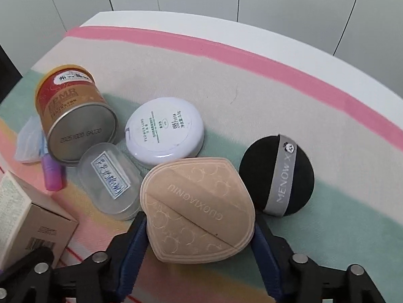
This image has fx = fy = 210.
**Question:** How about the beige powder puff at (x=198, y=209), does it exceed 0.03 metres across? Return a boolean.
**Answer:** true

